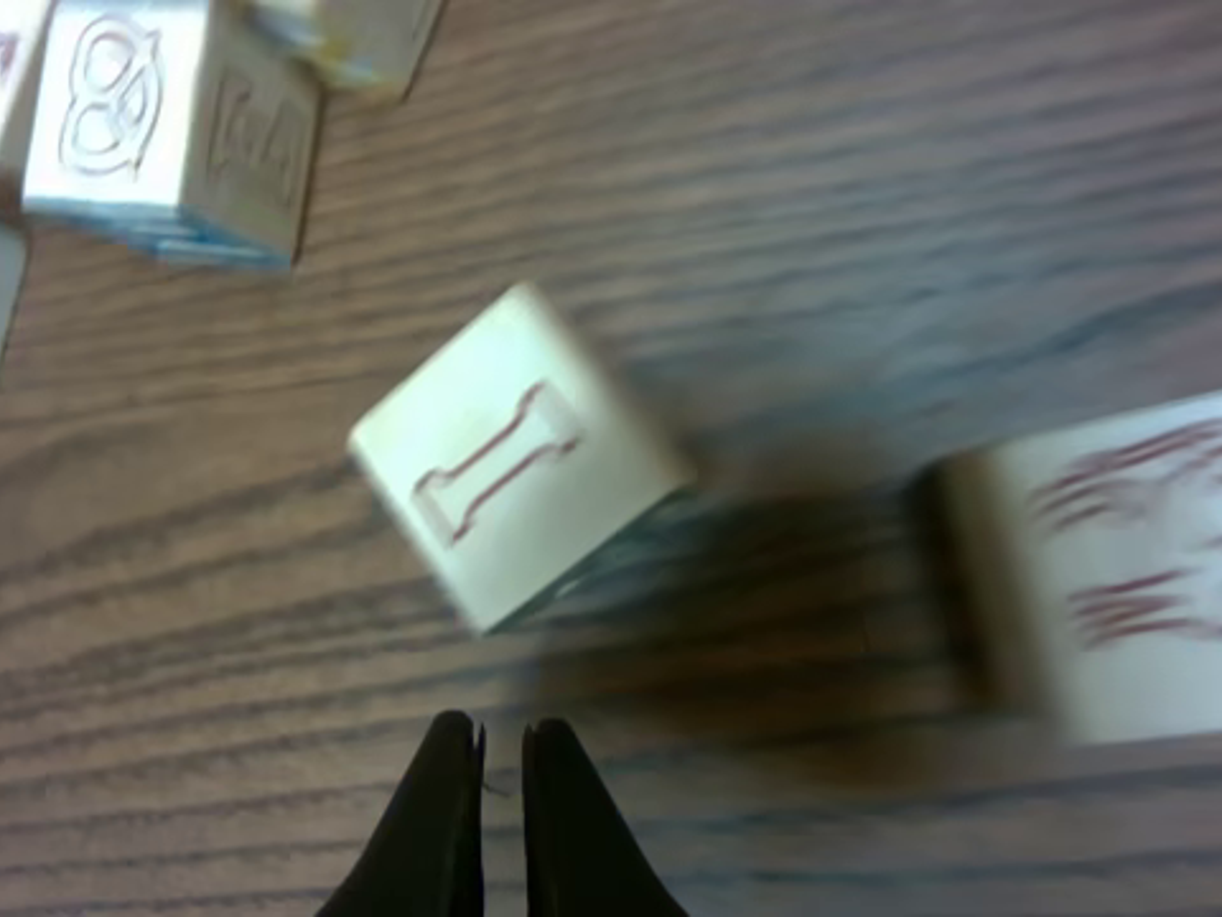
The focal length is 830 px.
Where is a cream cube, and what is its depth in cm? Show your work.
Pixel: (523, 454)
Edges: (431, 356), (588, 557)
Size in the image = √((588 - 431)² + (557 - 356)²) = 255 px
True size ≈ 3.0 cm
Distance = focal length × true size / size in the image = 830 × 3.0 / 255 = 9.8 cm
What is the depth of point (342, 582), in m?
0.135
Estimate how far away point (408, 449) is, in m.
0.100
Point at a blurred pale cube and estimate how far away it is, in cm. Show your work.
Pixel: (1159, 587)
Edges: (1139, 407), (1180, 734)
Size in the image = √((1180 - 1139)² + (734 - 407)²) = 330 px
True size ≈ 3.0 cm
Distance = focal length × true size / size in the image = 830 × 3.0 / 330 = 7.5 cm
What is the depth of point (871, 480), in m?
0.112
